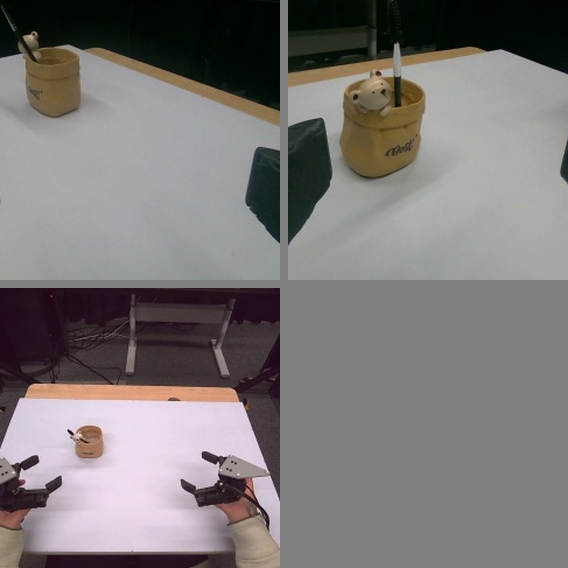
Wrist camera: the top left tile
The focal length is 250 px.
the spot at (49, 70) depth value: 12.2 inches
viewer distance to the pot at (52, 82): 12.6 inches
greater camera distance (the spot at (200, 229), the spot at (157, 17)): the spot at (157, 17)
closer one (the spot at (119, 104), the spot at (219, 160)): the spot at (219, 160)
